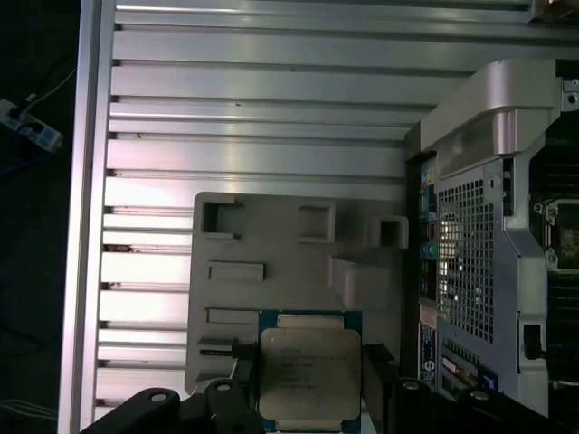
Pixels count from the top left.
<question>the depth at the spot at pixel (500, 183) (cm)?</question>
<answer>22.6 cm</answer>
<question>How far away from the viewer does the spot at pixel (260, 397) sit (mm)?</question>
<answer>145 mm</answer>
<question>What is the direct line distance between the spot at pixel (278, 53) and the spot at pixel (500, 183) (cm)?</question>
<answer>26.5 cm</answer>
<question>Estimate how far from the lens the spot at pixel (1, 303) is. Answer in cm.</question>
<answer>116.5 cm</answer>
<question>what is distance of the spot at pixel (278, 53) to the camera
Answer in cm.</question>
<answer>38.3 cm</answer>
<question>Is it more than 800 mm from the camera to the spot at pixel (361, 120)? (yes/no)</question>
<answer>No</answer>
